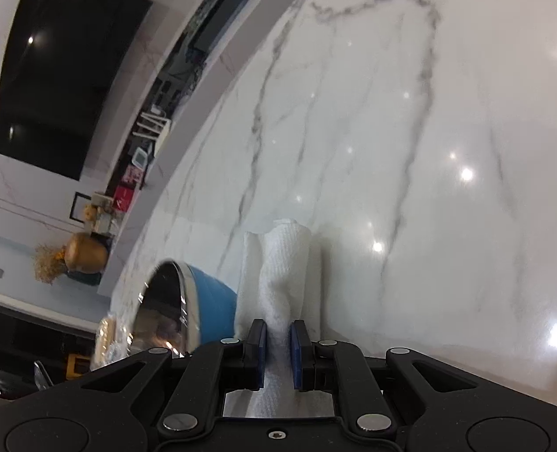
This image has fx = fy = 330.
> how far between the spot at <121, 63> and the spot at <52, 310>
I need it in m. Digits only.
1.928
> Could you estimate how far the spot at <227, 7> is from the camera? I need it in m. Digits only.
1.323
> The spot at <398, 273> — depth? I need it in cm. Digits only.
13.8
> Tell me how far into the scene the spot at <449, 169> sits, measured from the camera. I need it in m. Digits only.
0.132
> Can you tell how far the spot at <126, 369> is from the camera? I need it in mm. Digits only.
75
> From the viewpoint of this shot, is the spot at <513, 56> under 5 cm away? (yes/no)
No
